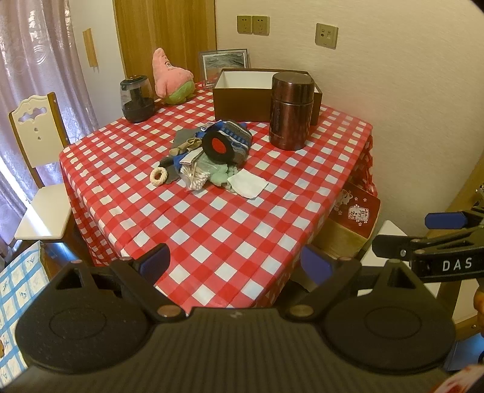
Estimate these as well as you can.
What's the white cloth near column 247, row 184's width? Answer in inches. 3.0 in
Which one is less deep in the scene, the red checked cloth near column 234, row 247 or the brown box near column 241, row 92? the red checked cloth
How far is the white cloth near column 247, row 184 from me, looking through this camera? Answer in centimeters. 50.1 cm
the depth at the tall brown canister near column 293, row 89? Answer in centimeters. 48.3 cm
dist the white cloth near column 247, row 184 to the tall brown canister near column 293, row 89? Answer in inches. 9.9 in
